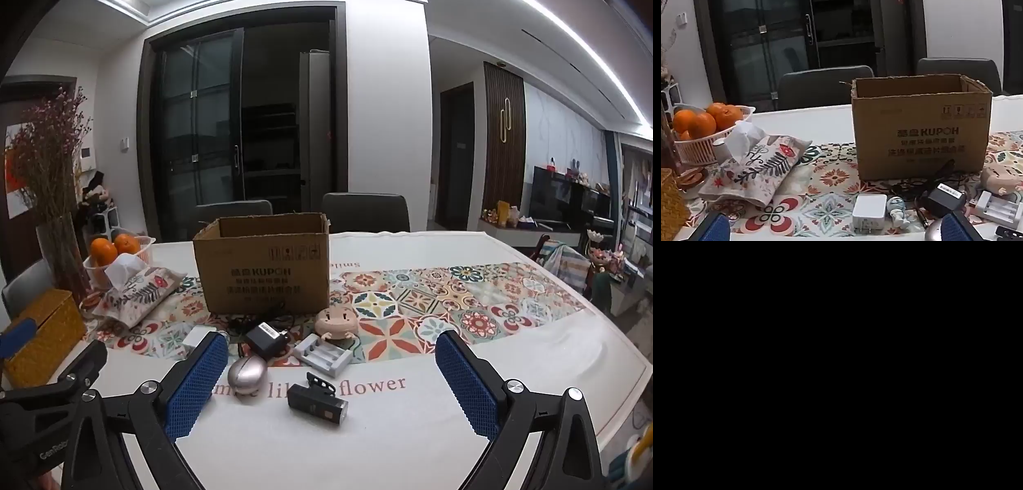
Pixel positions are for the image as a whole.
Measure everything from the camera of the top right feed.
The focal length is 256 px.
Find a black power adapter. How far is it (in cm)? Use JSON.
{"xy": [946, 199], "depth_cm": 32.6}
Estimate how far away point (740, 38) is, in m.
1.674
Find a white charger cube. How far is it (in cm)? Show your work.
Location: (869, 212)
Opposite edges: (852, 212), (885, 214)
Apparent size = √((885 - 852)² + (214 - 212)²) = 33 px
Physical size ≈ 4.6 cm
Distance = focal length × physical size / apparent size = 256 × 4.6 / 33 = 35.7 cm
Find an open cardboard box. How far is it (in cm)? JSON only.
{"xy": [922, 128], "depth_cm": 38.0}
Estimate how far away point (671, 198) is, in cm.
35.4
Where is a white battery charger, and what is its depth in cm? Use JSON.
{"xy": [998, 207], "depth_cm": 31.5}
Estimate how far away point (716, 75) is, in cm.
173.5
